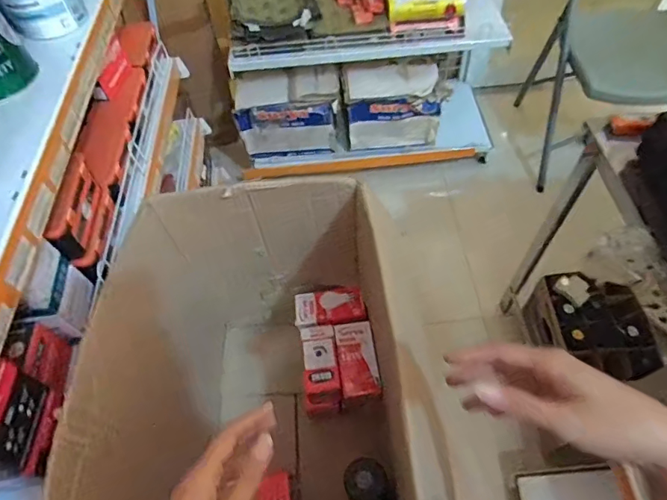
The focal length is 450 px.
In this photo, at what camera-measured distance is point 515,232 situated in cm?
171.0

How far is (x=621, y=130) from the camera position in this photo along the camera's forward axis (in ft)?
2.815

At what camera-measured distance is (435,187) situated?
188.4cm

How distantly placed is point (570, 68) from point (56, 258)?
176.4cm

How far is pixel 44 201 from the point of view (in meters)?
0.512

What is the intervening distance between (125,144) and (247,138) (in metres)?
0.936

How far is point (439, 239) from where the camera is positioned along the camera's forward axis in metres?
1.849

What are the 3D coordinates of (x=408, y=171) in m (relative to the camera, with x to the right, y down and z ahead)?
(0.313, -0.329, 1.880)

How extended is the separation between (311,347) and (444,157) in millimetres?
1237

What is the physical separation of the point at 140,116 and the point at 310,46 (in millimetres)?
853

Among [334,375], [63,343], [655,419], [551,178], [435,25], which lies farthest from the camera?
[551,178]

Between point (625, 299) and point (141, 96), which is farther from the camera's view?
point (625, 299)

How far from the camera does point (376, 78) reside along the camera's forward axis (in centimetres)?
167.4

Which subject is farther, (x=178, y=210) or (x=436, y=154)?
(x=436, y=154)

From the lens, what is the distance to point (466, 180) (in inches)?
74.51

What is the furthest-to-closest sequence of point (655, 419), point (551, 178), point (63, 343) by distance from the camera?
point (551, 178) → point (63, 343) → point (655, 419)

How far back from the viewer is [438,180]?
1884 mm

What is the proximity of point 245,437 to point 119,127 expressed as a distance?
25.17 inches

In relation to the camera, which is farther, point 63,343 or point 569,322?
point 569,322

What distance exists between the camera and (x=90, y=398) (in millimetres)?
515

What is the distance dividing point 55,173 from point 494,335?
132.6 centimetres

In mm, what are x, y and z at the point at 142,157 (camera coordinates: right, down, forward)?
(-341, -167, 821)

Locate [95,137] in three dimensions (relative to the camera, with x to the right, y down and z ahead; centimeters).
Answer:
(-39.0, -18.5, 75.9)
